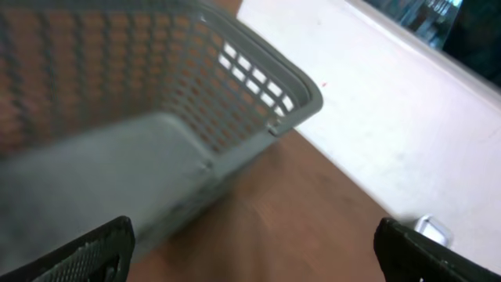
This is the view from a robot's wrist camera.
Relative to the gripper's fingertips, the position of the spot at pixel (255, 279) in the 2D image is lower.
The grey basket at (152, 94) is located 0.436 m from the end effector's fingertips.
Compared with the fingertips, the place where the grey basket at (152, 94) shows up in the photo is higher.
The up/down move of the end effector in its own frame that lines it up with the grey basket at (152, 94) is 0.057 m down.
